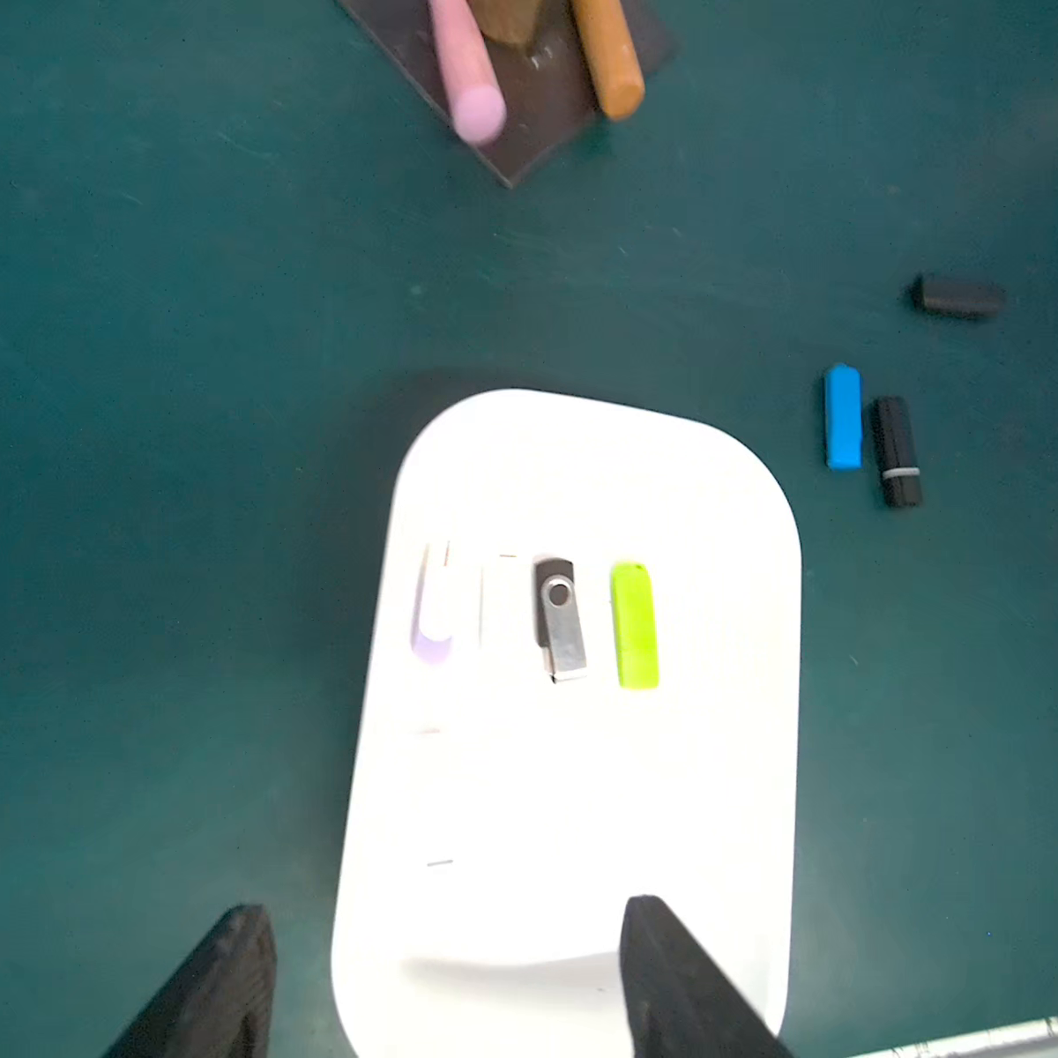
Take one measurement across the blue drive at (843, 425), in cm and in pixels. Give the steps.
Physical span ≈ 5.3 cm
Opposite edges: (843, 365), (843, 469)
Apparent span = 469 − 365 = 104 px
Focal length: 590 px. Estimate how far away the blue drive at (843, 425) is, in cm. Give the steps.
Depth = focal length × physical span / apparent span = 590 × 5.3 / 104 = 30.1 cm
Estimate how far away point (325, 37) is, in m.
0.312
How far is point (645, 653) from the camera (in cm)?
28.3
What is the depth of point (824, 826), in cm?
28.7
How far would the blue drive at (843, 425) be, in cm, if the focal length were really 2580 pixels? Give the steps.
Depth = focal length × physical span / apparent span = 2580 × 5.3 / 104 = 131.5 cm
